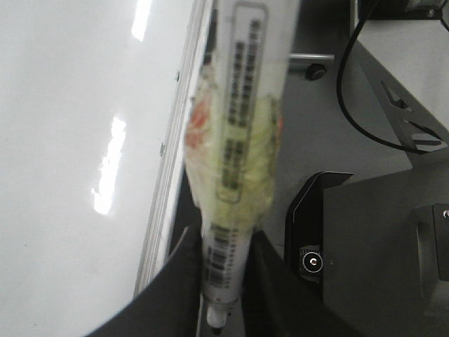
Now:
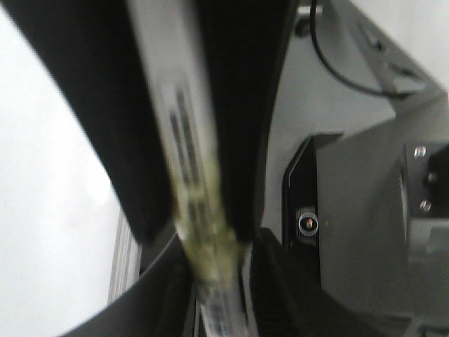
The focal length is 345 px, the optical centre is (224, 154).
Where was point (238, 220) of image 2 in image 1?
moved
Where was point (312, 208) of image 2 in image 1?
[317, 247]
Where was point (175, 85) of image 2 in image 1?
moved
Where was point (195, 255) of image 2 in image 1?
moved
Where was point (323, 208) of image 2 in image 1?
[329, 247]
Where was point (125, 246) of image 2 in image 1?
hidden
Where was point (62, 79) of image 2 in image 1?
moved
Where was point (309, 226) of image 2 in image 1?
[313, 262]
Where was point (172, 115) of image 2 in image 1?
moved
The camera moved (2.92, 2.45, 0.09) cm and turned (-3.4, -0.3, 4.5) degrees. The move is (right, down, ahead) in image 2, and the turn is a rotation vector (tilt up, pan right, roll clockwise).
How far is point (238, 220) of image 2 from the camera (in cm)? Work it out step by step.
Same point in image 1: it moved, so can't triangulate
Depth ≈ 8.3 cm
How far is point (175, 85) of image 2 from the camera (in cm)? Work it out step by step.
Same point in image 1: it moved, so can't triangulate
Depth ≈ 6.5 cm
